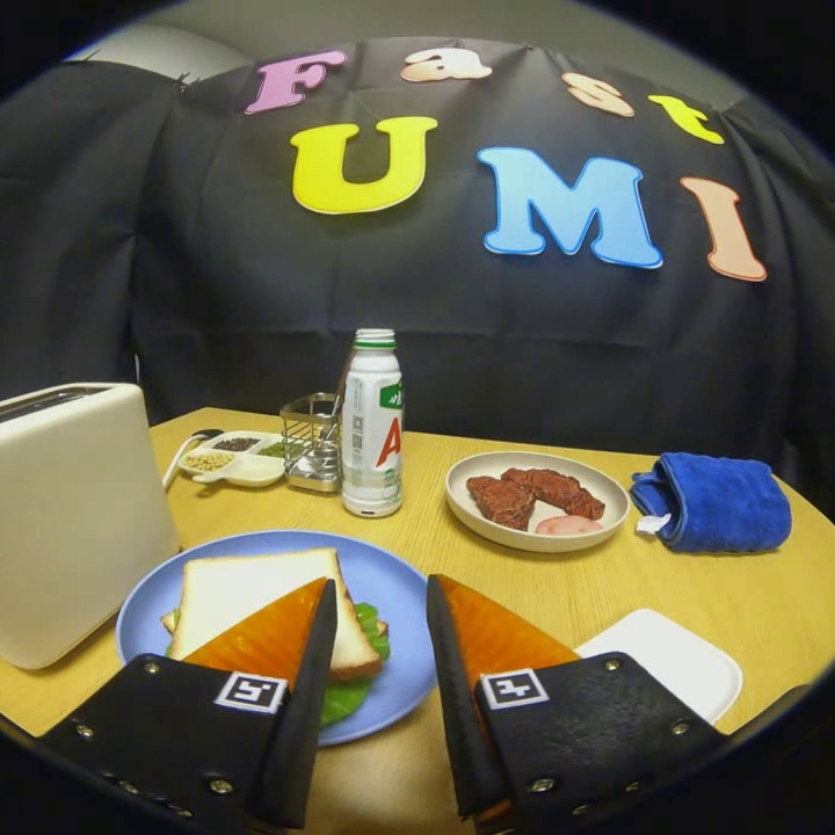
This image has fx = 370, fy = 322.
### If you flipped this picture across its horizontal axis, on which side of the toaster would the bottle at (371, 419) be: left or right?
right

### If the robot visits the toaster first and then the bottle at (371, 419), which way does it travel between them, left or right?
right

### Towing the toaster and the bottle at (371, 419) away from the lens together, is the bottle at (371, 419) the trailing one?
no

